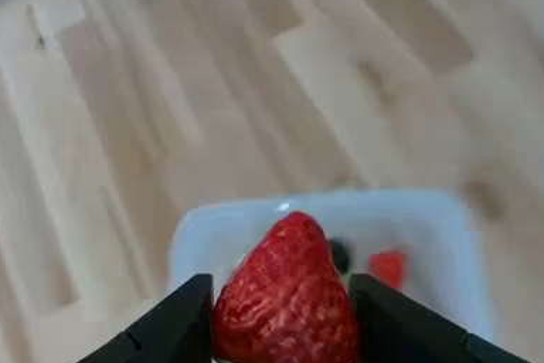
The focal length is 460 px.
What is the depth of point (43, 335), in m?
0.326
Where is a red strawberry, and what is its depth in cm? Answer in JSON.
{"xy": [282, 314], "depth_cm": 9.0}
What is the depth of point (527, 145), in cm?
32.4
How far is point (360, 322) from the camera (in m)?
0.096
